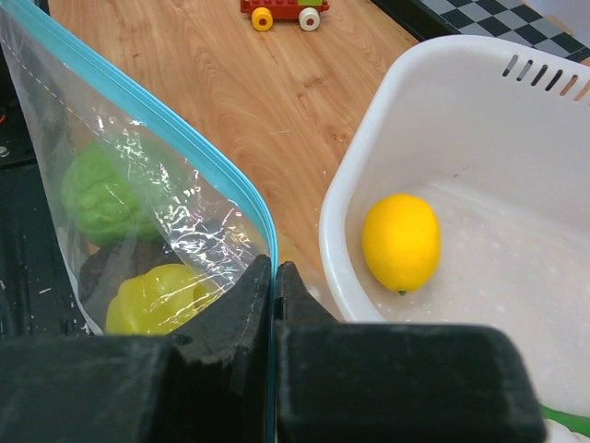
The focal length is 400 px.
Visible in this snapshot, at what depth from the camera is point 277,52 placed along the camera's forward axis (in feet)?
1.669

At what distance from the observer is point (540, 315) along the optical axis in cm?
35.4

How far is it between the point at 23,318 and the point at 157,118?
9.95 inches

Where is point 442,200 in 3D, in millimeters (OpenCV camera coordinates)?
(152, -22, 410)

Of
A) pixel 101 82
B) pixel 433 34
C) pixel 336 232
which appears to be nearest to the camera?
pixel 101 82

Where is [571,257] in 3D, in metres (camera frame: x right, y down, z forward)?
(0.273, 0.036, 0.389)

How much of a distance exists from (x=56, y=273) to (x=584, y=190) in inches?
18.75

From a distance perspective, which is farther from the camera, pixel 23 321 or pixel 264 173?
pixel 264 173

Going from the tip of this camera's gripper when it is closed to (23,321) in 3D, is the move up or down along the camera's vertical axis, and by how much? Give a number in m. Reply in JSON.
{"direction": "down", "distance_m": 0.062}

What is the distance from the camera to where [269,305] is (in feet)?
0.336

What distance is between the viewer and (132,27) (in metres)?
0.505

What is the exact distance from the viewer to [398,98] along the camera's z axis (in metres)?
0.289

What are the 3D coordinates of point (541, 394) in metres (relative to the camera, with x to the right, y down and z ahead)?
(0.199, 0.139, 0.318)

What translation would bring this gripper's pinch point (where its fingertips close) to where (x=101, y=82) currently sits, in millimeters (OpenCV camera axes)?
(-71, -74, 10)

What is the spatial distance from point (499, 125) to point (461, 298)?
0.158 meters

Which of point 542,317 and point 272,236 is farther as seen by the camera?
point 542,317

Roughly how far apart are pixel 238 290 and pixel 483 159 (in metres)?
0.347

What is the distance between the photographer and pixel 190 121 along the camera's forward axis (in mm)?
433

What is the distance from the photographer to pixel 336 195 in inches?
8.80

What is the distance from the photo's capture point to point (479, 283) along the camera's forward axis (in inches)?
14.35

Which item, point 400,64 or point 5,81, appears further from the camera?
point 5,81

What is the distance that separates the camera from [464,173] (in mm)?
402

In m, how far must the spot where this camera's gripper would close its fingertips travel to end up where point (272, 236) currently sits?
0.018

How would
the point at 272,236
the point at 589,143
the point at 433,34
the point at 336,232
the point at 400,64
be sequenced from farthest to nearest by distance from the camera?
the point at 433,34, the point at 589,143, the point at 400,64, the point at 336,232, the point at 272,236

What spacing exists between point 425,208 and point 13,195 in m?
0.371

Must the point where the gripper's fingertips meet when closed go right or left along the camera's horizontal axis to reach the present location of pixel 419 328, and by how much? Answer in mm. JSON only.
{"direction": "right", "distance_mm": 18}

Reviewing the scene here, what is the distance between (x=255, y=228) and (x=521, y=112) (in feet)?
0.980
